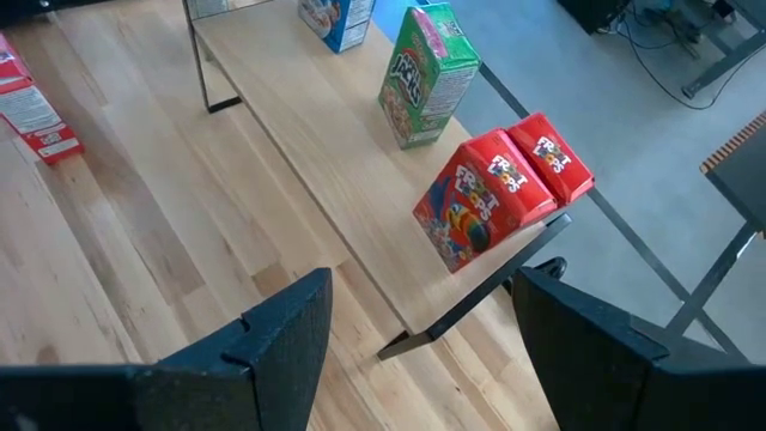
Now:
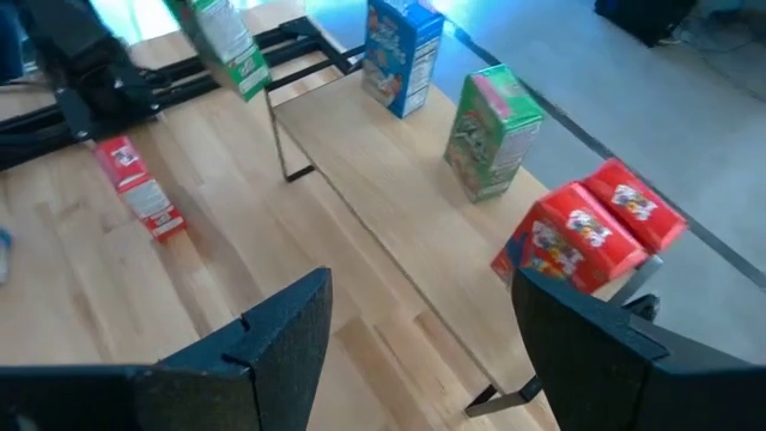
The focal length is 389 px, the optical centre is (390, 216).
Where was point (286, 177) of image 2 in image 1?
[207, 107]
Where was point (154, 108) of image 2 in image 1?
[45, 5]
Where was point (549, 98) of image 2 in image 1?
[493, 70]
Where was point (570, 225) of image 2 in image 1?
[490, 170]
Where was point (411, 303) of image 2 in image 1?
[334, 250]
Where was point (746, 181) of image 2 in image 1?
[651, 169]
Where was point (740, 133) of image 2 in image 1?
[652, 125]
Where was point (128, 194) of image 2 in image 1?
[2, 101]
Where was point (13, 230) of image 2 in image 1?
out of view
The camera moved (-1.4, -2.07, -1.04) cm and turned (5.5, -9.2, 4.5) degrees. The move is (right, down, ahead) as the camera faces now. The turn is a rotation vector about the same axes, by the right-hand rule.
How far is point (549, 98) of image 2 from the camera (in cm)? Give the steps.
In image 1: (493, 70)
Lens distortion: small
Without the rotation = (493, 70) rotated by (-5.5, 9.2, -4.5) degrees = (548, 94)
Shift in y = 94 - 98 = -4 px, too small to triangulate
Estimated depth: about 205.3 cm
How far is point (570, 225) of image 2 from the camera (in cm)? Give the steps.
In image 1: (490, 170)
Lens distortion: small
Without the rotation = (490, 170) rotated by (-5.5, 9.2, -4.5) degrees = (556, 195)
Shift in y = 195 - 225 = -30 px
Pixels from centre = 195 - 216 = -21 px
Depth = (focal length * move down - pixels from centre * move ahead) / shift = (389 * (-2.07) - (-21) * (-1.04)) / (-30) = (-805.23 - 21.84) / (-30) = -827.07 / (-30) = 27.6 cm
